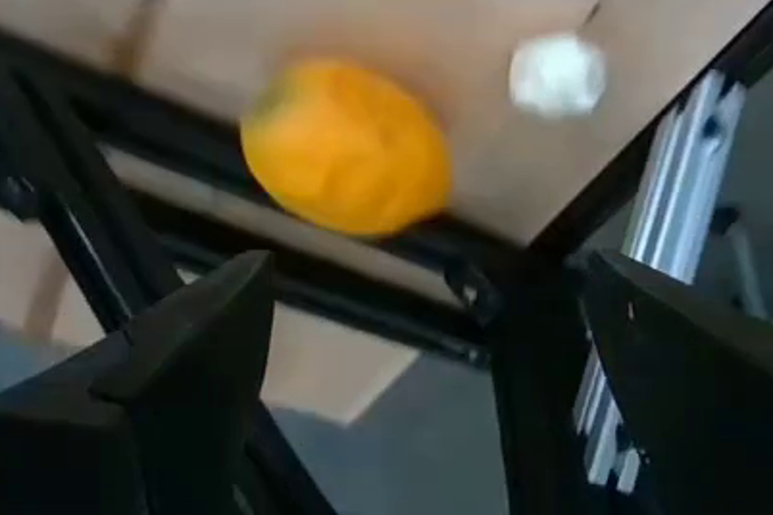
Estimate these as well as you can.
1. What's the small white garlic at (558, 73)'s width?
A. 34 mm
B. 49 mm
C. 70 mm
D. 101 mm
A
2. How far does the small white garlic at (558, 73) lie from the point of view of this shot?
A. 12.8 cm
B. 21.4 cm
B
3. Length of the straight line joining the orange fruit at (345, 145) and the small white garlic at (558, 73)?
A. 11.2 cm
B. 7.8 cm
B
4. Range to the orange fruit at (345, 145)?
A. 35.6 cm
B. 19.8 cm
B
